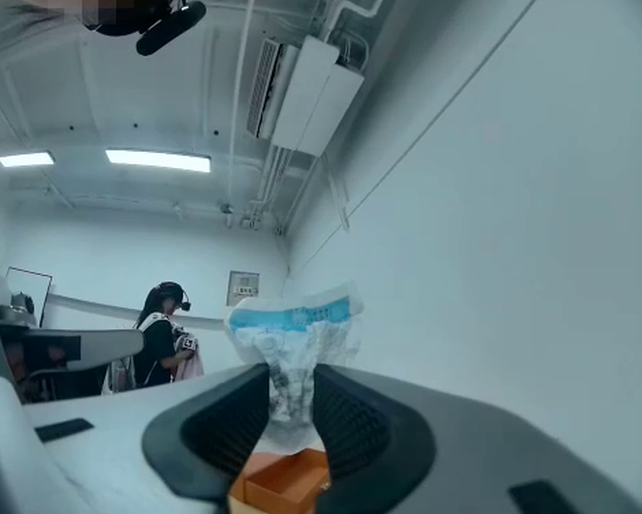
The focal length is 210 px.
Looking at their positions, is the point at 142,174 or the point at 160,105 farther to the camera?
the point at 142,174

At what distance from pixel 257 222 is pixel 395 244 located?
259.3 cm

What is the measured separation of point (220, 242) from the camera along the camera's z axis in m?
3.070

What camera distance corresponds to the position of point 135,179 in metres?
2.294

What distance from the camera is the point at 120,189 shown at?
2232 millimetres

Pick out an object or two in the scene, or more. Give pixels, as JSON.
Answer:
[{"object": "box", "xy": [282, 485]}]

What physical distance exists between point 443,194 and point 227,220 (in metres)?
2.990

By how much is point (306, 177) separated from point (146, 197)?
243.1cm

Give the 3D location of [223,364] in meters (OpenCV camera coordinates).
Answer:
(-1.334, 1.527, 2.491)

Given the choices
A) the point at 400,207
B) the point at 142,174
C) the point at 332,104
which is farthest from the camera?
the point at 142,174

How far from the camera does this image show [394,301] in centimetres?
116.0

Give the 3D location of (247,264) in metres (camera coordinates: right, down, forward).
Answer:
(-1.155, 0.120, 3.134)

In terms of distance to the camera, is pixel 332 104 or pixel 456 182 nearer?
pixel 456 182

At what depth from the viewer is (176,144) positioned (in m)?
2.093

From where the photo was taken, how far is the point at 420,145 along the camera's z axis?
1.081m

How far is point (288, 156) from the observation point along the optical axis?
228.8cm

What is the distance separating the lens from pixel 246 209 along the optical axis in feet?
9.839

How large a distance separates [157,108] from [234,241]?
2.188 metres
